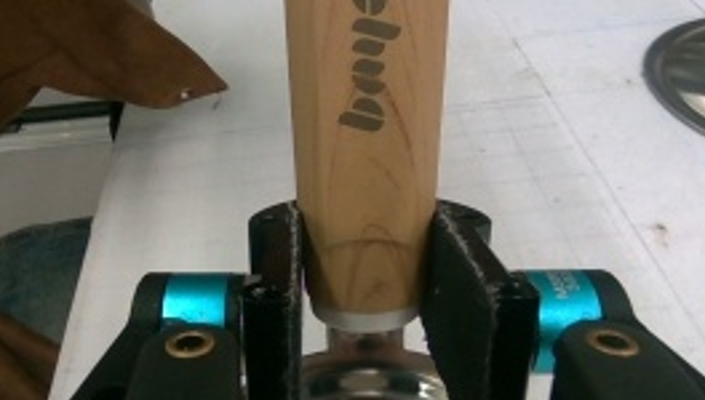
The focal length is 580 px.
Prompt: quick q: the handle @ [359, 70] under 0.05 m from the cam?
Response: No

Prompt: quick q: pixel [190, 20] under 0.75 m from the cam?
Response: Yes

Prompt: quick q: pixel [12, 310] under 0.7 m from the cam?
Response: Yes

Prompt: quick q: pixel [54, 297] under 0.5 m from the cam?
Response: Yes

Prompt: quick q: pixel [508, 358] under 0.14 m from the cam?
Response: Yes

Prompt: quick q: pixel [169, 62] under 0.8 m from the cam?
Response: Yes

